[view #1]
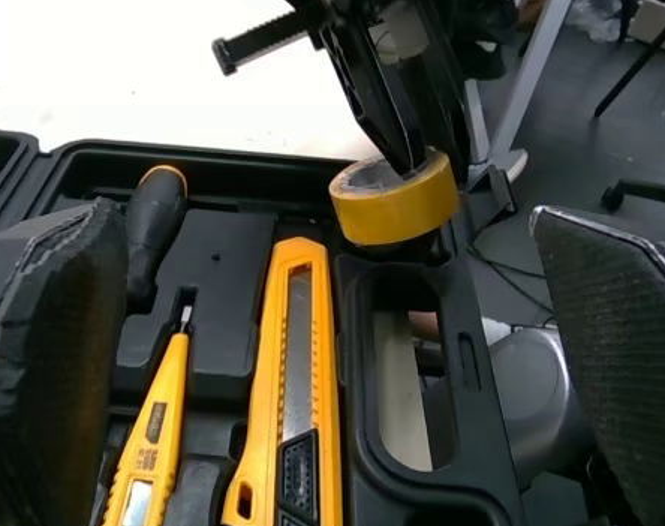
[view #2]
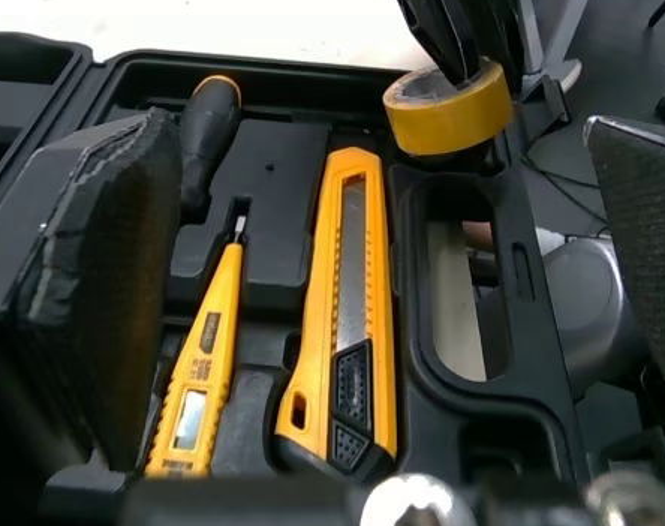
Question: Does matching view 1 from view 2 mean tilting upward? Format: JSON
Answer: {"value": "yes"}

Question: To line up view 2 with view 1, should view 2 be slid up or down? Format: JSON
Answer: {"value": "down"}

